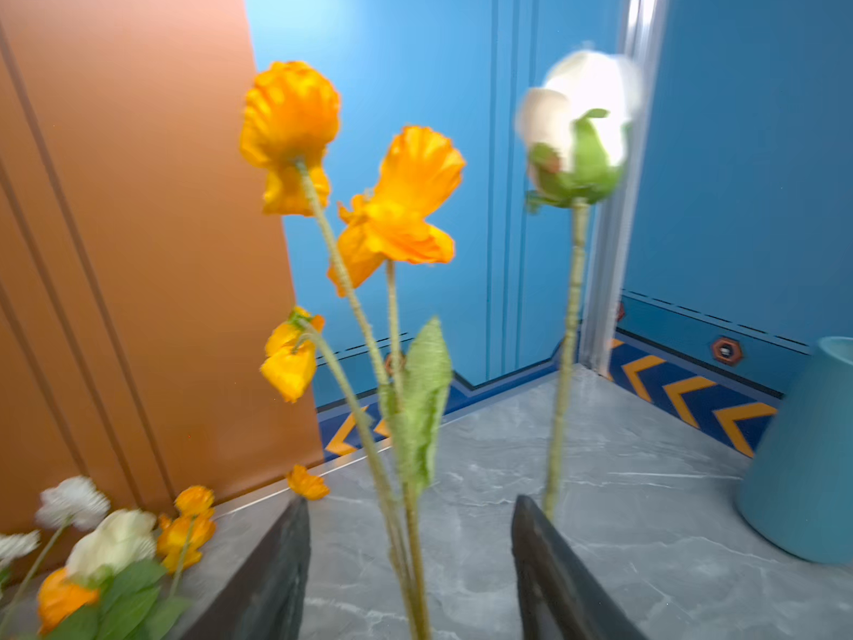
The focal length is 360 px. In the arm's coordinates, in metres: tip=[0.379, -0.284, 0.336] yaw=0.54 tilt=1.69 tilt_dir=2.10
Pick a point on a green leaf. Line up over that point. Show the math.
Green leaf: at (131, 609)
Going straight down, the gripper lands: below the picture
Error right in the picture ≈ -0.255 m
Error up in the picture ≈ 0.153 m
Picture right, in the arm's axes = (cos(yaw), sin(yaw)) = (cos(0.54), sin(0.54)) = (0.858, 0.514)
Picture up, in the arm's axes = (-sin(yaw), cos(yaw)) = (-0.514, 0.858)
Move = error right * picture right + error up * picture up = -0.255 * (0.858, 0.514) + 0.153 * (-0.514, 0.858) = (-0.297, 0.000) m
Target = tip + move = (0.379, -0.284) + (-0.297, 0.000) = (0.082, -0.284) m
Length of the move = sqrt((-0.297)^2 + 0.000^2) = 0.297 m
Lined up before the move (within 0.02 m)? 0.297 >= 0.02, so no
